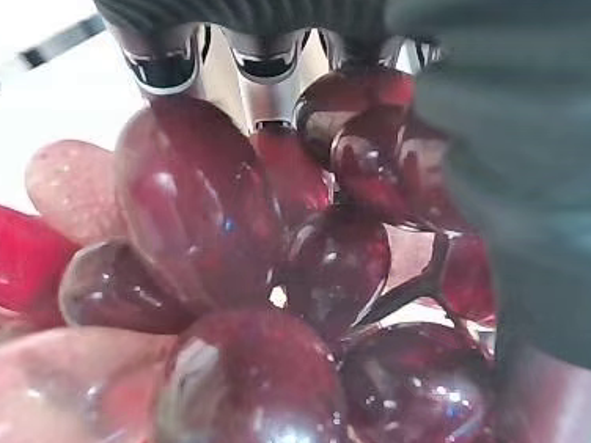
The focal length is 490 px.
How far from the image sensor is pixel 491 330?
0.290 feet

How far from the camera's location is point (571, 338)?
0.217ft

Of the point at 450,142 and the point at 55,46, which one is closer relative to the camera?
the point at 450,142

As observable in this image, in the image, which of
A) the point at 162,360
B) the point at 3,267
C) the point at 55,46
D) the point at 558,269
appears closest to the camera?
the point at 558,269

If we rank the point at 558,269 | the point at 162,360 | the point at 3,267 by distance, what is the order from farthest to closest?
the point at 3,267 > the point at 162,360 > the point at 558,269

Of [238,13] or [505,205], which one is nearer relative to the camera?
[505,205]

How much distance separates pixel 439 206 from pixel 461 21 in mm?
33

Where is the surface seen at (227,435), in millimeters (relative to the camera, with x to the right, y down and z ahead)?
(-9, 30, 65)

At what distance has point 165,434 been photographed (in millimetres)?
69

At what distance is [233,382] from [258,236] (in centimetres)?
2.9

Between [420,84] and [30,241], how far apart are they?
9.0 centimetres

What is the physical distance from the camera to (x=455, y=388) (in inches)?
3.05

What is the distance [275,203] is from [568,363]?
5.7cm

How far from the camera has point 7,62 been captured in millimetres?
299

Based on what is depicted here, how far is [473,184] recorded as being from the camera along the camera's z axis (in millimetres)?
66

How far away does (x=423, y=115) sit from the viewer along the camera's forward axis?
2.74 inches

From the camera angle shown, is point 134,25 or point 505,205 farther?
point 134,25

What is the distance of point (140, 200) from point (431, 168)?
1.95 inches

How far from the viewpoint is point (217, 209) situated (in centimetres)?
8.6

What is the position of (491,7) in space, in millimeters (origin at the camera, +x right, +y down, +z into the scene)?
(20, -21, 53)

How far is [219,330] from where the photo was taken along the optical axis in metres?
0.078

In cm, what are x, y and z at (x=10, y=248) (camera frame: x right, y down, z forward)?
(-6.2, 0.7, 11.1)
